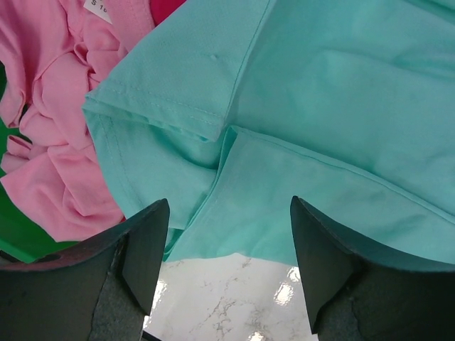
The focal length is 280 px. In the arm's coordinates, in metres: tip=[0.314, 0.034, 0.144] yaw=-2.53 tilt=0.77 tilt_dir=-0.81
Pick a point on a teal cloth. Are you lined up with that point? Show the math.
Teal cloth: pixel (250, 104)
Going straight down, the gripper lands at: (241, 185)
Error right in the image ≈ 0.007 m
Error up in the image ≈ 0.061 m
Image right, in the arm's axes = (cos(yaw), sin(yaw)) = (cos(-2.53), sin(-2.53)) = (-0.819, -0.574)
Image up, in the arm's axes = (-sin(yaw), cos(yaw)) = (0.574, -0.819)
Move = error right × image right + error up × image up = 0.007 × (-0.819, -0.574) + 0.061 × (0.574, -0.819) = (0.029, -0.054) m
Target = tip + move = (0.314, 0.034) + (0.029, -0.054) = (0.343, -0.020) m
Distance to move = √(0.029² + (-0.054)²) = 0.061 m
Lined up (within 0.02 m)? 0.061 ≥ 0.02, so no
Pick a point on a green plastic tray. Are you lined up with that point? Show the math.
Green plastic tray: pixel (24, 241)
Going straight down, the gripper lands at: (241, 185)
Error right in the image ≈ -0.222 m
Error up in the image ≈ -0.066 m
Image right, in the arm's axes = (cos(yaw), sin(yaw)) = (cos(-2.53), sin(-2.53)) = (-0.819, -0.574)
Image up, in the arm's axes = (-sin(yaw), cos(yaw)) = (0.574, -0.819)
Move = error right × image right + error up × image up = -0.222 × (-0.819, -0.574) + (-0.066) × (0.574, -0.819) = (0.144, 0.181) m
Target = tip + move = (0.314, 0.034) + (0.144, 0.181) = (0.458, 0.215) m
Distance to move = √(0.144² + 0.181²) = 0.231 m
Lined up (within 0.02 m)? 0.231 ≥ 0.02, so no
